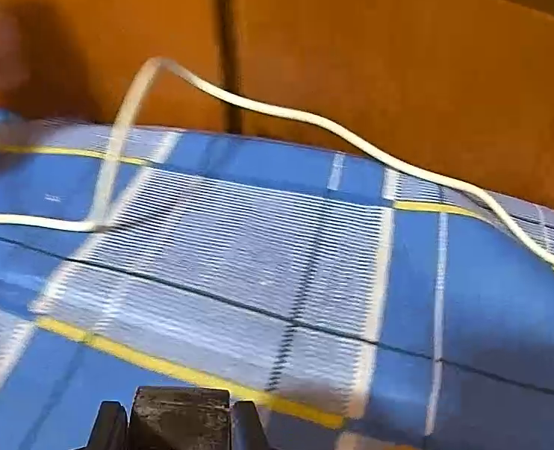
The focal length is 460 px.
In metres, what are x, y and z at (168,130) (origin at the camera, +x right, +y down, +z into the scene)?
(-0.088, -0.080, 0.374)

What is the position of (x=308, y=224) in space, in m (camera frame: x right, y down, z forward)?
(0.020, -0.001, 0.293)

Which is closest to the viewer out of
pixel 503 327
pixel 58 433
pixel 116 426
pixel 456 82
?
pixel 116 426

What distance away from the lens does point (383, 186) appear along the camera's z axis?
0.315m

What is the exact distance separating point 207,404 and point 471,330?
17.3 centimetres

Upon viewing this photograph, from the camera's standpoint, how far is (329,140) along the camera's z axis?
35.5 cm

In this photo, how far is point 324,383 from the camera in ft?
0.684

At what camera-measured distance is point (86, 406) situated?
185mm

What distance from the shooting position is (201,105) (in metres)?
0.383

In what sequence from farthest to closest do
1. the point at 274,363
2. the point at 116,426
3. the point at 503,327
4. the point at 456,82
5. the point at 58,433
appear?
the point at 456,82
the point at 503,327
the point at 274,363
the point at 58,433
the point at 116,426

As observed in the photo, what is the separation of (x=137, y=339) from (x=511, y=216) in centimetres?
28.1

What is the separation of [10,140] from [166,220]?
20.4 cm

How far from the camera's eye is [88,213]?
0.290 metres

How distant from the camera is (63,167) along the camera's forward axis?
33.3cm

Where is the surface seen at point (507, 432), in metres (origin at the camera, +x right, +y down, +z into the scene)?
(0.119, 0.094, 0.190)

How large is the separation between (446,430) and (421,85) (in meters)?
0.243

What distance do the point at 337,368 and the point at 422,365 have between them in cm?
4.6

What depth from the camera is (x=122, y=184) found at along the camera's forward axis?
0.316m

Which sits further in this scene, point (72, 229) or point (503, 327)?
point (72, 229)

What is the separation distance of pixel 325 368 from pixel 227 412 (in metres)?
0.104

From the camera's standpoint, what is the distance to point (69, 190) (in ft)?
1.019

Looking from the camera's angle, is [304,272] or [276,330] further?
[304,272]
